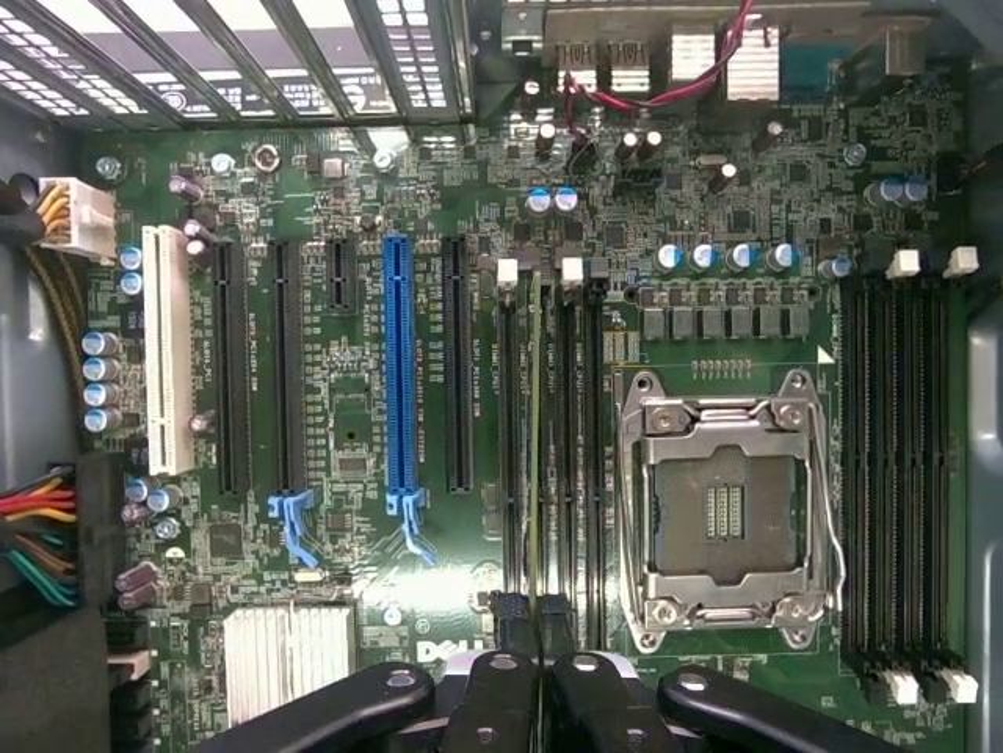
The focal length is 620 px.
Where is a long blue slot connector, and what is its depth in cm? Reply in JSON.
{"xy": [405, 498], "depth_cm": 21.6}
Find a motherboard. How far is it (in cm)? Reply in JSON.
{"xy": [629, 367], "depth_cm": 22.5}
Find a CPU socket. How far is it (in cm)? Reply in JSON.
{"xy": [726, 526], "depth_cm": 22.4}
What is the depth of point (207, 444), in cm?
22.5
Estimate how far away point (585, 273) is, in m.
0.213
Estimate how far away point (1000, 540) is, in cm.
21.6
